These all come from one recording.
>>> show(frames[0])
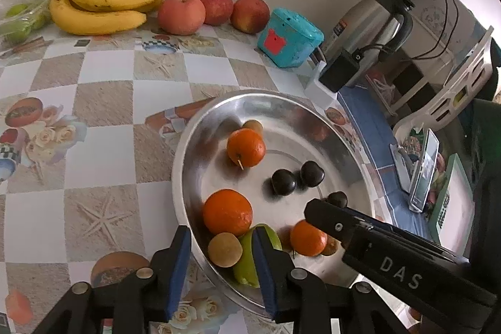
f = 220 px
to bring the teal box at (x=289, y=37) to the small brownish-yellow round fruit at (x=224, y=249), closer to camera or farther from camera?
closer
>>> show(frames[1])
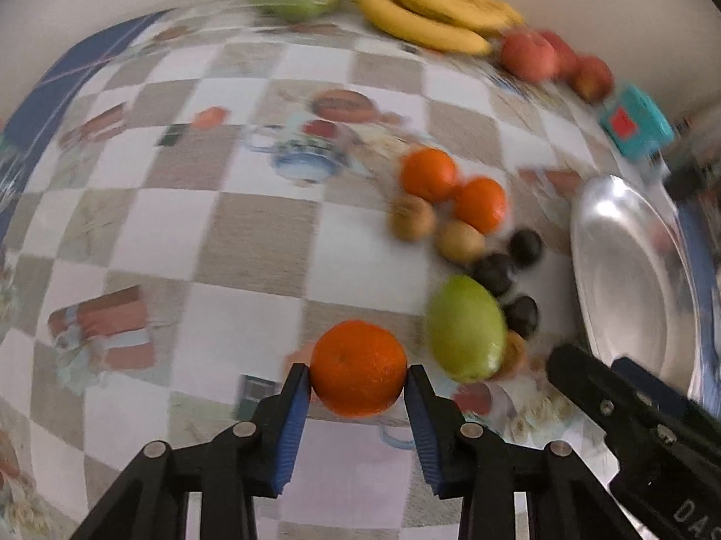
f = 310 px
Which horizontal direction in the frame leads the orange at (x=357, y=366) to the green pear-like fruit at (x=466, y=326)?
right
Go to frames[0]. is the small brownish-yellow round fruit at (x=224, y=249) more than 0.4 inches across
yes
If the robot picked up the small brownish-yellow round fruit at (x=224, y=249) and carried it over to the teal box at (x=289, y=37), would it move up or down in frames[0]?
up
